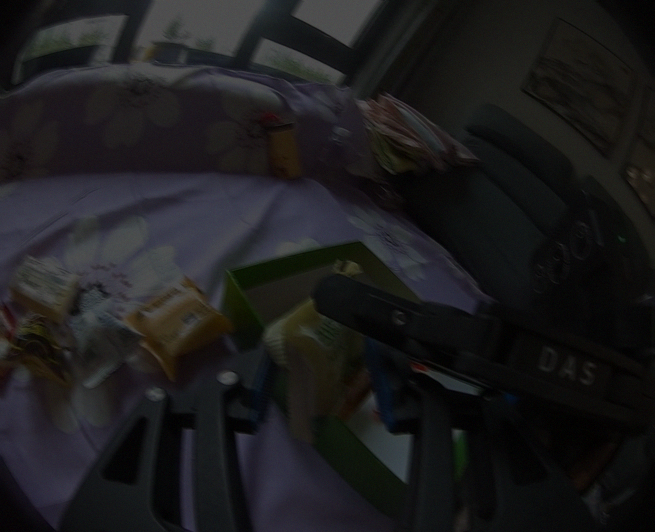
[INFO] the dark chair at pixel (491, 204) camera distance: 29 in
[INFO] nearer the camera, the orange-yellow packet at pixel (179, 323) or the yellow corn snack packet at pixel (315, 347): the yellow corn snack packet
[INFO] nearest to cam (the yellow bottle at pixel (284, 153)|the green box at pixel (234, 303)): the green box
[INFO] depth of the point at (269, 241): 15 in
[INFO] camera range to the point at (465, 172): 32 in
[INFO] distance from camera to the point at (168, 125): 15 in
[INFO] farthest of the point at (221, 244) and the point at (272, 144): the point at (272, 144)
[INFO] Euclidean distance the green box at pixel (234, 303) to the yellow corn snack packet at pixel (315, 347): 5 in
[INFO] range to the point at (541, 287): 5 in
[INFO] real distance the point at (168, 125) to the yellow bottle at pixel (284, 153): 11 in
